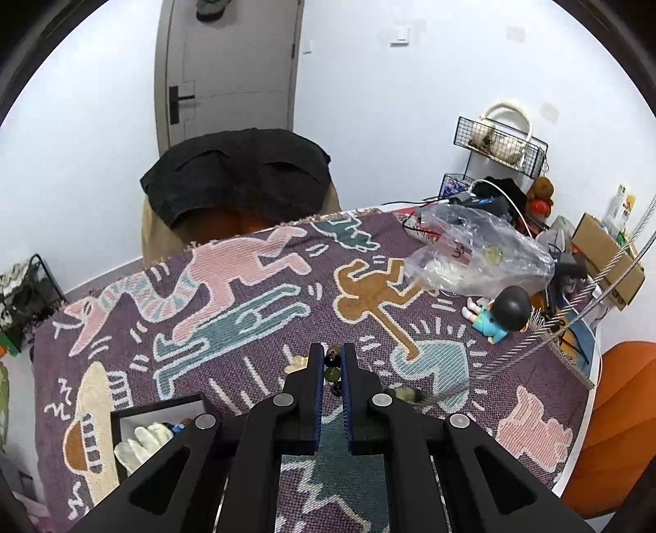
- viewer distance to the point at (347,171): 123.9 cm.
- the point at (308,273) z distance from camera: 39.5 cm.
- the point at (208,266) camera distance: 36.5 cm.
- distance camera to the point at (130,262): 131.0 cm.
